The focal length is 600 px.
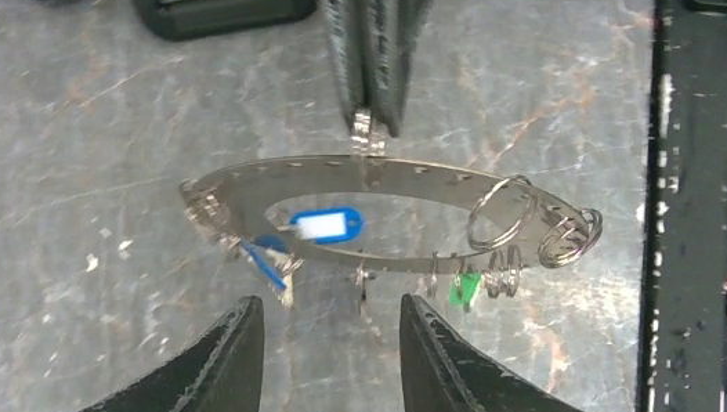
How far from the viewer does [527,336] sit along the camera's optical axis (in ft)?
1.18

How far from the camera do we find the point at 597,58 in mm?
419

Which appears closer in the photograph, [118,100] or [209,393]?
[209,393]

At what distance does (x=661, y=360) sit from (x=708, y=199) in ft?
0.35

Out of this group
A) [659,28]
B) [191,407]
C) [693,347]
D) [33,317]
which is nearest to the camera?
[191,407]

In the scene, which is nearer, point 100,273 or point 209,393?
point 209,393

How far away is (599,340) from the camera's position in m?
0.36

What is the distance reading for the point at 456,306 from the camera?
0.37 metres

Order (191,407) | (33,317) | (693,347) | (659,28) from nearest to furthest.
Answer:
(191,407) < (693,347) < (33,317) < (659,28)

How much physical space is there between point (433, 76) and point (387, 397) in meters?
0.22

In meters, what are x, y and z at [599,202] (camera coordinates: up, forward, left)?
(0.002, 0.385, -0.149)

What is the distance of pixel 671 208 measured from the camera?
0.38 m

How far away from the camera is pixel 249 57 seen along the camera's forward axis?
437 millimetres

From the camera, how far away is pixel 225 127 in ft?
1.38

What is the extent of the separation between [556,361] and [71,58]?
403mm

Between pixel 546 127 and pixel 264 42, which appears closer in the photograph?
pixel 546 127

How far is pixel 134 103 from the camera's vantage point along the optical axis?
0.43 m

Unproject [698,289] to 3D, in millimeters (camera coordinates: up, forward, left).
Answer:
(-51, 364, -201)

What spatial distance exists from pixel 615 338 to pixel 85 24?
1.431ft

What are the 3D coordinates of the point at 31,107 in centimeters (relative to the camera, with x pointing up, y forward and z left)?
(7.3, 43.5, 24.7)

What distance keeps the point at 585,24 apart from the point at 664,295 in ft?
0.63

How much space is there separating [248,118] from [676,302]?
0.982ft

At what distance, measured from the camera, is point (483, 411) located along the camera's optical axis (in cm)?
8.0
